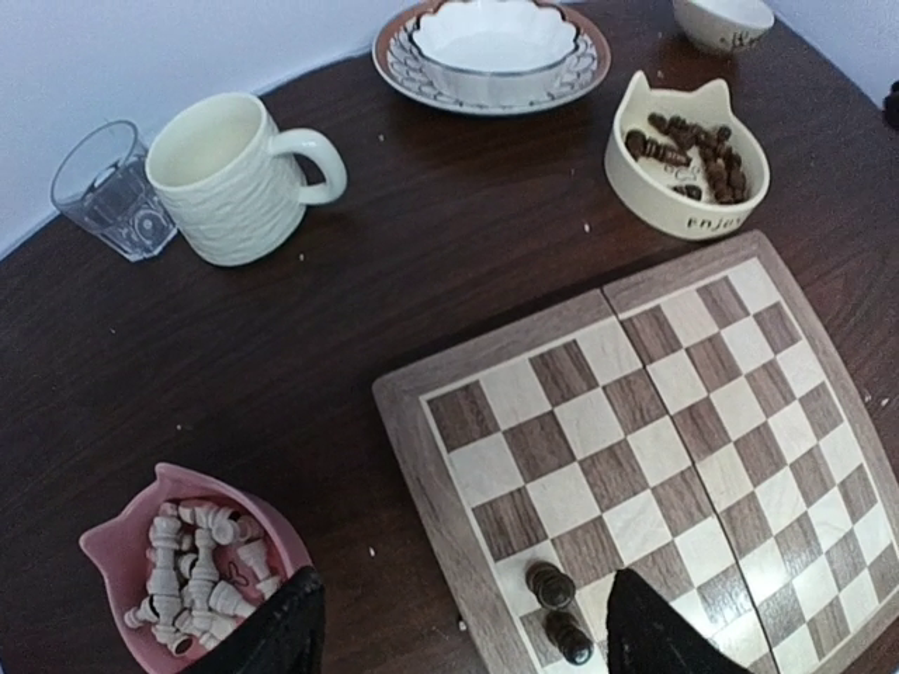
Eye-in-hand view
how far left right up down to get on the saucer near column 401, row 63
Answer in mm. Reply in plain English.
The end effector points straight at the saucer near column 401, row 63 after shifting 54 millimeters left and 161 millimeters up.
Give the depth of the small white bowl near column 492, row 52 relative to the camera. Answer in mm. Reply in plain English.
From where the picture was taken, the small white bowl near column 492, row 52 is about 371 millimeters away.
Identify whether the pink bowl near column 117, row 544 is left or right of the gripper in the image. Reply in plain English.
To reach the pink bowl near column 117, row 544, the hand has to go left.
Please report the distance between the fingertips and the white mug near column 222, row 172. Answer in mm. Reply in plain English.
The white mug near column 222, row 172 is located 258 millimeters from the end effector's fingertips.
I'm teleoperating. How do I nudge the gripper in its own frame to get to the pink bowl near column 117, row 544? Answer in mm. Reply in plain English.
The hand-frame displacement from the fingertips to the pink bowl near column 117, row 544 is 198 millimeters left, 98 millimeters down and 77 millimeters forward.
